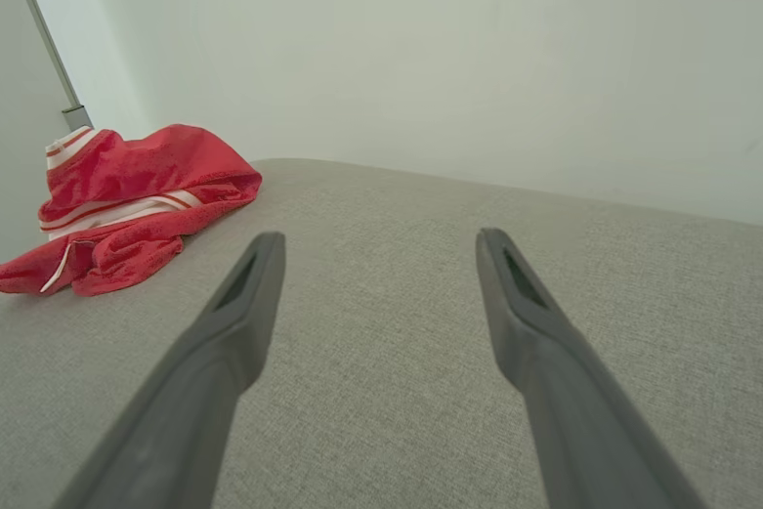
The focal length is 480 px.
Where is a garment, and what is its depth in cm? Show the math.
Pixel: (133, 187)
Opposite edges: (54, 143), (151, 275)
Apparent size = sqrt((151 - 54)^2 + (275 - 143)^2) = 164 px
Real size ≈ 13.2 cm
Distance = focal length * real size / apparent size = 480 * 13.2 / 164 = 38.6 cm
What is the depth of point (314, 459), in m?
0.21
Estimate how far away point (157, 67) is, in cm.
98.8
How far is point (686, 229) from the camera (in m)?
0.32
